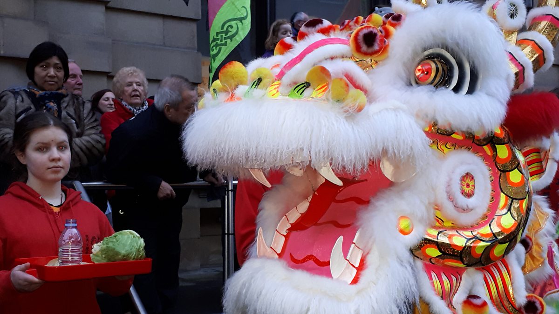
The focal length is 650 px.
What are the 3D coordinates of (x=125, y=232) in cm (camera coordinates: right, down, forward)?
(-59, 29, 247)

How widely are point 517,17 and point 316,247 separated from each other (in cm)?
126

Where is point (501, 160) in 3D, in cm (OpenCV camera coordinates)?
(85, 1, 251)

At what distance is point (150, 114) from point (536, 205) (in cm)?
272

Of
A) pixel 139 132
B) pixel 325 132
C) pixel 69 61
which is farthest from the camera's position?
pixel 69 61

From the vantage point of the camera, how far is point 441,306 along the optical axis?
2.31 meters

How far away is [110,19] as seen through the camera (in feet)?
22.5

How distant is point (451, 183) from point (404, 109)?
1.15 ft

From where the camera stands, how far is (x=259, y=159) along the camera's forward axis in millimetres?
2152

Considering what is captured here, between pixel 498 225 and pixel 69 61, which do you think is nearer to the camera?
pixel 498 225

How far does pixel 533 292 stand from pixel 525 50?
3.39 ft

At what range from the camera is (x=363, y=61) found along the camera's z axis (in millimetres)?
2420

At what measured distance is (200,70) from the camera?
7.55 m

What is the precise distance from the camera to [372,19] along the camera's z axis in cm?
248

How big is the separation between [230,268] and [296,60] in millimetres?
2407

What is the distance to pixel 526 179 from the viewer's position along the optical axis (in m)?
2.55

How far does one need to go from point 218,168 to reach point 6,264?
0.91m

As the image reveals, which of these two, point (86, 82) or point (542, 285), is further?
point (86, 82)

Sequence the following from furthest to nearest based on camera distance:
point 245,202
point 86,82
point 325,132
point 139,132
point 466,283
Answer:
point 86,82 > point 139,132 > point 245,202 > point 466,283 > point 325,132

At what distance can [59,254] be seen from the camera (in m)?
2.37

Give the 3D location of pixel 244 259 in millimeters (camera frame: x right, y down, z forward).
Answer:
(-165, 482, 3041)

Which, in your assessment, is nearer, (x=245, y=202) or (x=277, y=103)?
(x=277, y=103)

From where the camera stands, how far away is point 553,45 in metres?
2.76
